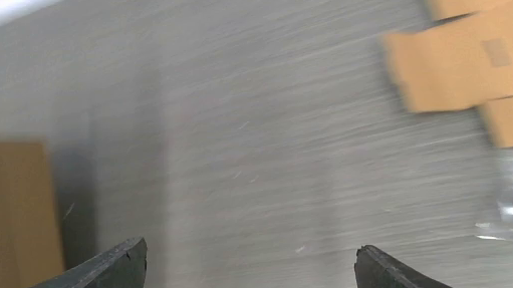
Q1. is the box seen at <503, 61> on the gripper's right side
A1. Yes

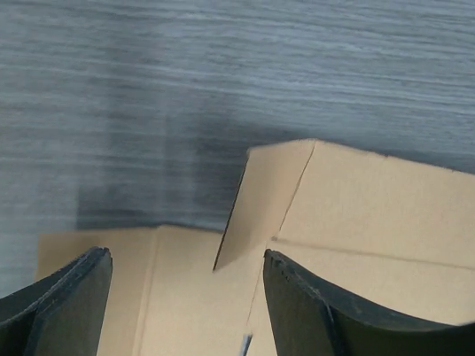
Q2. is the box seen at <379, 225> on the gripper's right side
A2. Yes

